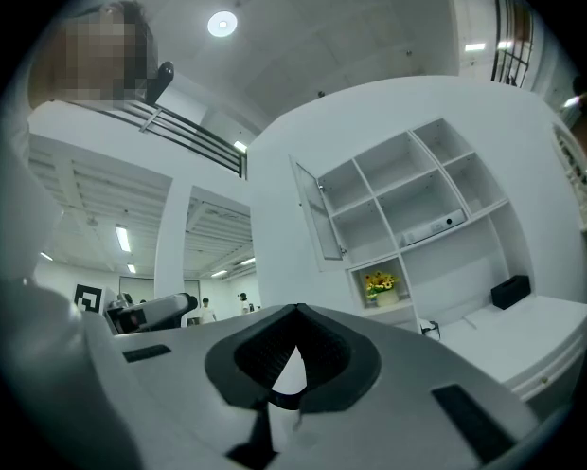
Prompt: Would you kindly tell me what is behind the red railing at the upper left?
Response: The railing there is dark, not red.

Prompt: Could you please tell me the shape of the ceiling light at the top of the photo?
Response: It is round.

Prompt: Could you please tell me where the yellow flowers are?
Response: They are in a pot in a lower-left compartment of the white shelf unit.

Prompt: depth from camera for the surface at (221,285)
Use millimetres.
Response: Approximately 5579 millimetres

